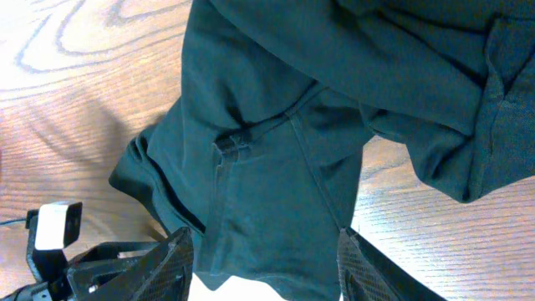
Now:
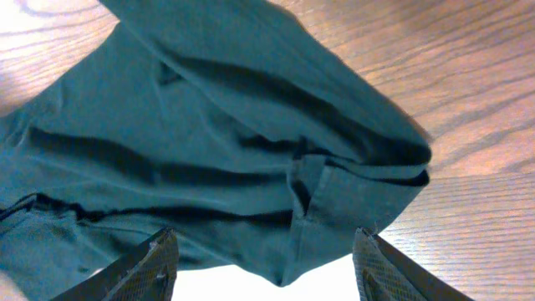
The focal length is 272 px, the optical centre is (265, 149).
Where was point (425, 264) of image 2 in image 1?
[416, 271]
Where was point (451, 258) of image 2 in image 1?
[440, 265]
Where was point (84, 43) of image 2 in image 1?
[109, 76]
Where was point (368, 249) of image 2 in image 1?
on the gripper
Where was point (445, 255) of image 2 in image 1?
[435, 262]
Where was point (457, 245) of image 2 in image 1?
[445, 252]
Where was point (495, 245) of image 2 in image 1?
[479, 252]
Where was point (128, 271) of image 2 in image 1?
on the gripper
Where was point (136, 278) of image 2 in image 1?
on the gripper
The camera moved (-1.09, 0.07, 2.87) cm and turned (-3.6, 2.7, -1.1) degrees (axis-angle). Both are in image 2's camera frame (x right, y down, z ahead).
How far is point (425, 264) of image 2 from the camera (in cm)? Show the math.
Same point in image 1: (416, 271)
Lens distortion: small
Corrected for the turn = (416, 271) rotated by (3.6, -2.7, 1.1) degrees = (394, 251)
Parallax in x = 394 - 425 = -31 px
Pixels from centre = 394 - 265 = 129 px
Depth = (focal length * move right - pixels from centre * move ahead) / parallax = (272 * (-1.09) - 129 * 2.87) / (-31) = (-296.48 - 370.23) / (-31) = -666.71 / (-31) = 21.5 cm
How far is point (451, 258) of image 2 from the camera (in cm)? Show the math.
Same point in image 1: (440, 265)
Lens distortion: small
Corrected for the turn = (440, 265) rotated by (3.6, -2.7, 1.1) degrees = (417, 245)
Parallax in x = 417 - 451 = -34 px
Pixels from centre = 417 - 265 = 152 px
Depth = (focal length * move right - pixels from centre * move ahead) / parallax = (272 * (-1.09) - 152 * 2.87) / (-34) = (-296.48 - 436.24) / (-34) = -732.72 / (-34) = 21.6 cm
